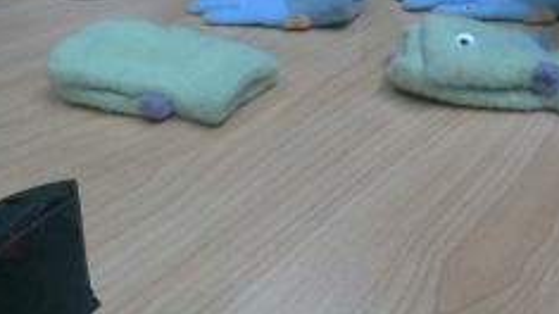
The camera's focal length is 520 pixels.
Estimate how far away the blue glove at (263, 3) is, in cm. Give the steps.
True size: about 12.9 cm
Edge pixels: (191, 3), (365, 3)
Apparent size = 365 - 191 = 174 px
Distance from the camera = focal length * true size / apparent size = 520 * 12.9 / 174 = 38.6 cm
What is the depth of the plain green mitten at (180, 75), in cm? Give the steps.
True size: about 11.1 cm
Edge pixels: (52, 50), (260, 92)
Apparent size = sqrt((260 - 52)^2 + (92 - 50)^2) = 212 px
Distance from the camera = focal length * true size / apparent size = 520 * 11.1 / 212 = 27.2 cm
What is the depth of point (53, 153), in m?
0.238
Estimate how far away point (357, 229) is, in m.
0.192
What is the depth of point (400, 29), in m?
0.351
